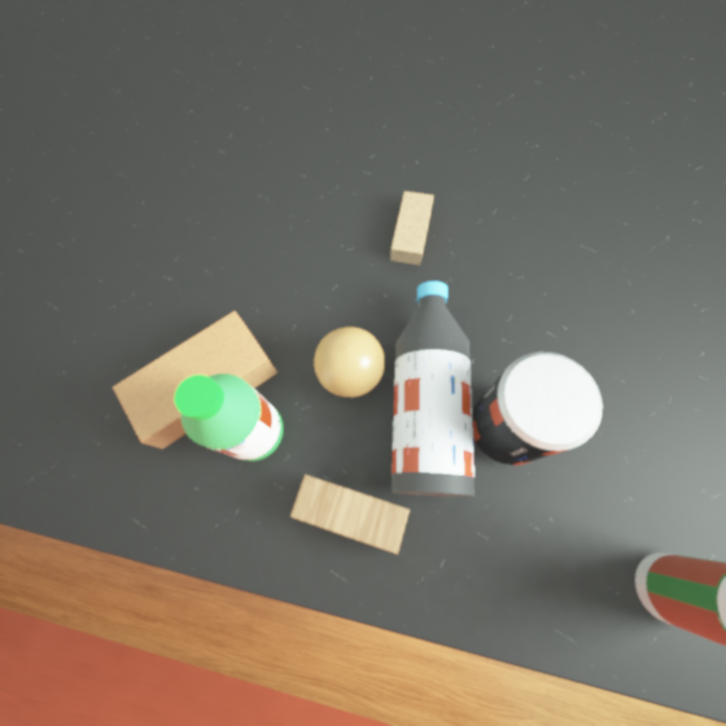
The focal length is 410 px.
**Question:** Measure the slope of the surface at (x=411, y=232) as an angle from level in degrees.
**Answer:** about 0 deg

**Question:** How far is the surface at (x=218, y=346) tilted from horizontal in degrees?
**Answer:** about 0 deg

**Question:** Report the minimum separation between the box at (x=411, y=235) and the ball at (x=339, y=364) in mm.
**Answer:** about 108mm

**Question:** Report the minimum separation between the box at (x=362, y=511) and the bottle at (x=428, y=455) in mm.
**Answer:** about 9mm

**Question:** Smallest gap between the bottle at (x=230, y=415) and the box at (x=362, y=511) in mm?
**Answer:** about 46mm

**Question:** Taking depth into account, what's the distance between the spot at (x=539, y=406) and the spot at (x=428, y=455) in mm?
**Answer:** about 92mm

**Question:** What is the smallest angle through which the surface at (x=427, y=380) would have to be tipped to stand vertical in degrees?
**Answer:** about 76 deg

